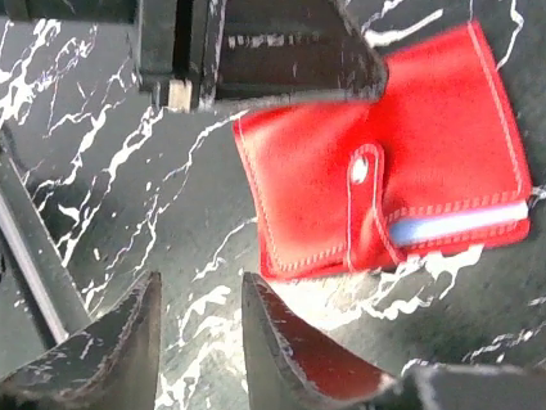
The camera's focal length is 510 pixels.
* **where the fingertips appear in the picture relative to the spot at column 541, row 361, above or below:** above
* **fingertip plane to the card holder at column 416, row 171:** 0.055 m
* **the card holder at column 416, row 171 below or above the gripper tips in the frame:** above
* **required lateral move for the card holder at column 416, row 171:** right
